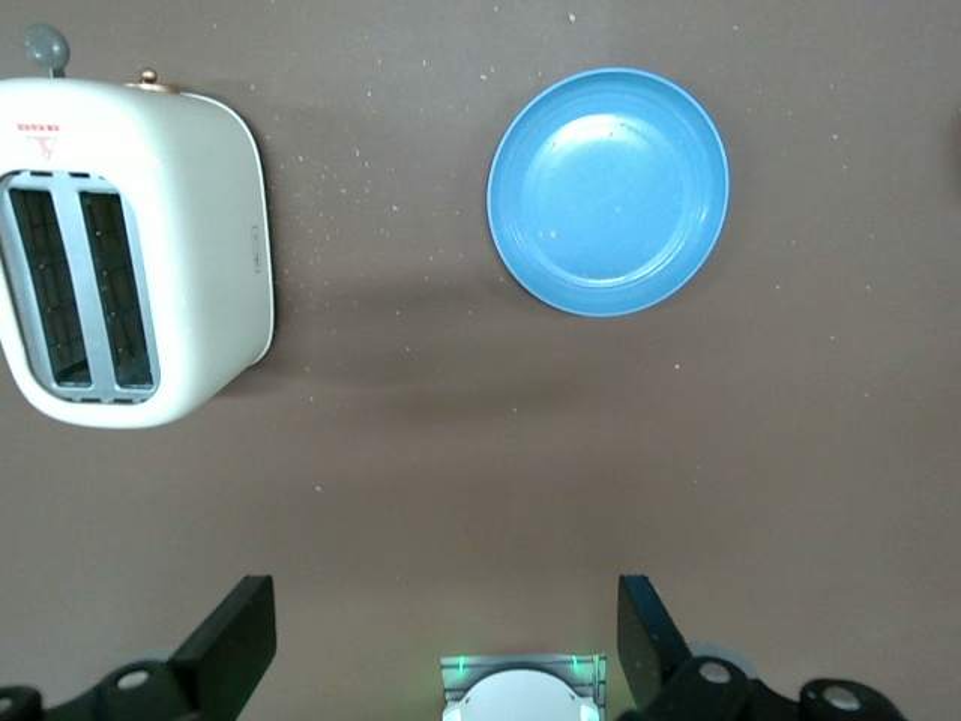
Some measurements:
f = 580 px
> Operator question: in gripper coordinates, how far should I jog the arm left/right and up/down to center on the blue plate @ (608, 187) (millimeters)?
Move 114 millimeters to the right and 185 millimeters up.
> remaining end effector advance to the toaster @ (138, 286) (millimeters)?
About 210 millimeters, forward only.
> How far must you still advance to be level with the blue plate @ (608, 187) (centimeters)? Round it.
The blue plate @ (608, 187): 35 centimeters.
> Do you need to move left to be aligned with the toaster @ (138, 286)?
Yes.
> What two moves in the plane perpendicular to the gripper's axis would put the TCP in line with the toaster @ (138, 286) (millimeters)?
To center the toaster @ (138, 286) on the tool axis, the gripper moves 210 millimeters to the left and 95 millimeters up.
